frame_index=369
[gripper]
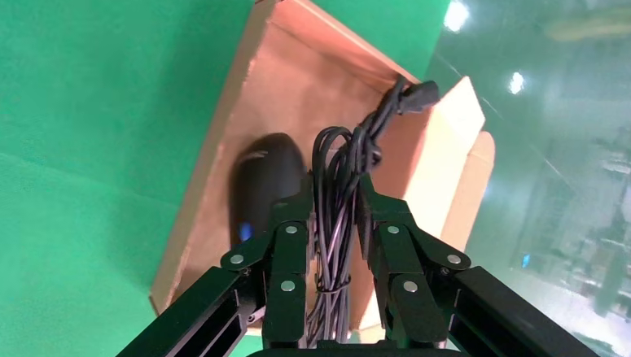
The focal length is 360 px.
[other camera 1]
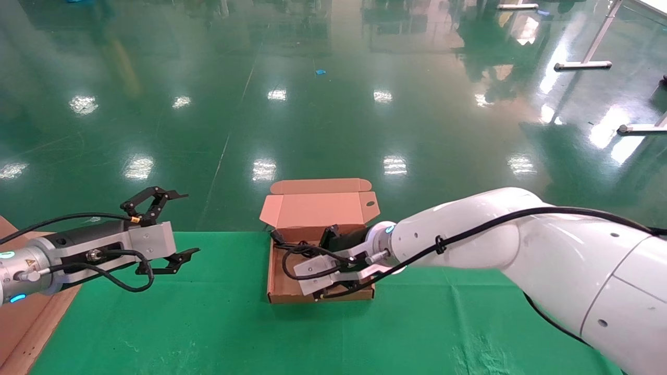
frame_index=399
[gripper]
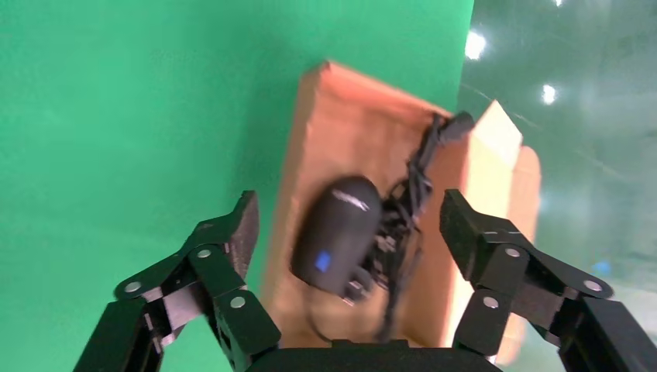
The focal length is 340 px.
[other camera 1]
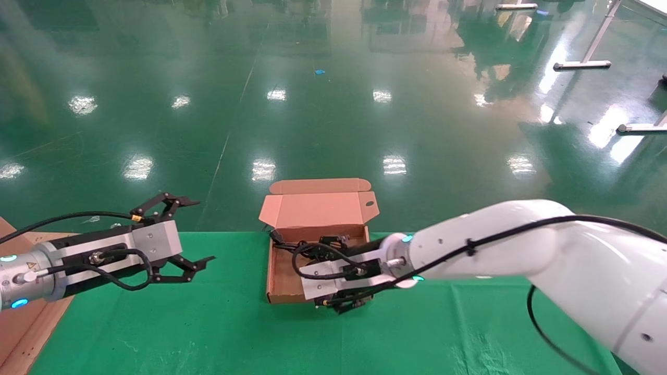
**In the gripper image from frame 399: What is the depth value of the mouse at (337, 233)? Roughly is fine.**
Close to 291 millimetres.

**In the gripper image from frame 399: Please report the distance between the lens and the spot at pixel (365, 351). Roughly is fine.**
I'd say 71 millimetres.

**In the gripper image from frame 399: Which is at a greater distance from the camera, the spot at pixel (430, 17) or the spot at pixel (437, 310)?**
The spot at pixel (430, 17) is deeper.

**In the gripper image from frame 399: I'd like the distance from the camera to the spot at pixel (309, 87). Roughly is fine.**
It's roughly 288 millimetres from the lens.

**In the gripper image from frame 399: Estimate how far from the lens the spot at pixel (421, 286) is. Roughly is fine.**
It's roughly 360 millimetres from the lens.

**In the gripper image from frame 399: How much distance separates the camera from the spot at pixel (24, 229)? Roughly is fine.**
About 214 millimetres from the camera.

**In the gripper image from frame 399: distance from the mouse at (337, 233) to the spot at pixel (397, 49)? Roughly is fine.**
About 218 millimetres apart.

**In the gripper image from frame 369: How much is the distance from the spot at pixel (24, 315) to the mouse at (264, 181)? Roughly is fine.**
About 173 millimetres apart.

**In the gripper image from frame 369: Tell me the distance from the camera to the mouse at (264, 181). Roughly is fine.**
About 246 millimetres from the camera.

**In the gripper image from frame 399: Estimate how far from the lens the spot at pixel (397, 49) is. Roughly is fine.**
369 millimetres, roughly.

